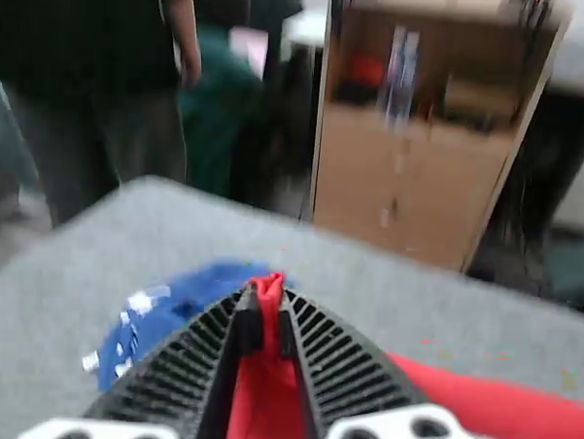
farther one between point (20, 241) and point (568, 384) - point (20, 241)
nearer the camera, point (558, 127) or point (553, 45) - point (553, 45)
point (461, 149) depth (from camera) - 4.2 feet
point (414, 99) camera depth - 4.7 feet
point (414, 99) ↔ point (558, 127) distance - 1.8 feet
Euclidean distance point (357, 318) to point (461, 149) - 3.1 feet
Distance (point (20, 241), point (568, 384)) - 6.2 feet
